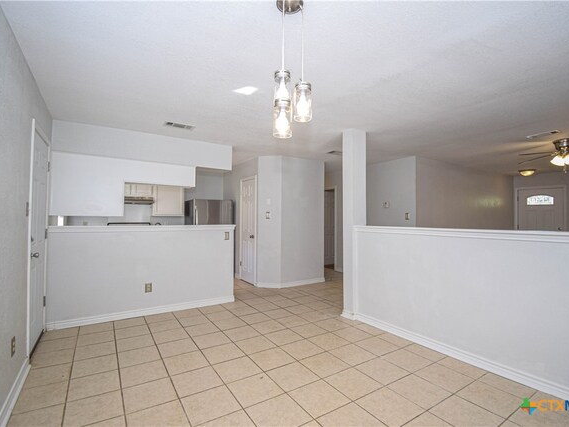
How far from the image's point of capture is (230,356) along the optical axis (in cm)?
270

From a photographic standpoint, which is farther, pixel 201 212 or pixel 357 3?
pixel 201 212

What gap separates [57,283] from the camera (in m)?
3.37

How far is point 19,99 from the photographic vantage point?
2074mm

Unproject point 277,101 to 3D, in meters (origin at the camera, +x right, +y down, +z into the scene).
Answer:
(-0.04, -0.58, 1.56)

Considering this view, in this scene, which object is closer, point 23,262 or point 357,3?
point 357,3

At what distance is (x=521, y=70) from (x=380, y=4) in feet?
4.91

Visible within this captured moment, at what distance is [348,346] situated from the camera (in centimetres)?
292

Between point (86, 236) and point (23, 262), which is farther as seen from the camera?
point (86, 236)

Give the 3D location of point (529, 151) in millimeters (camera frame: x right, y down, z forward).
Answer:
(4079, -1030, 4961)

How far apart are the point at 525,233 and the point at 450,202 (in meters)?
4.00

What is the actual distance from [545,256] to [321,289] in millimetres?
3394

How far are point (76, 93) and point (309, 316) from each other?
135 inches

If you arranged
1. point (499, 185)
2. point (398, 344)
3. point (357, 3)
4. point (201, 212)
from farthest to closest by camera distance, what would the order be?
1. point (499, 185)
2. point (201, 212)
3. point (398, 344)
4. point (357, 3)

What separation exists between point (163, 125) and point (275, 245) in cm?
268

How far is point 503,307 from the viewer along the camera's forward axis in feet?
7.95

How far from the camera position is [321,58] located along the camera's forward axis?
6.94ft

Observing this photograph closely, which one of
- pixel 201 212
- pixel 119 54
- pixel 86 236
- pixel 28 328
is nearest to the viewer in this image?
pixel 119 54

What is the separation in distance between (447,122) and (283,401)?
3421 mm

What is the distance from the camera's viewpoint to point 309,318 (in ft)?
12.2

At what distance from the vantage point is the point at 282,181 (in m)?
5.32

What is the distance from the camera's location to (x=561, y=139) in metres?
4.14

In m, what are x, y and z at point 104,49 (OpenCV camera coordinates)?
(-1.22, -1.11, 2.02)
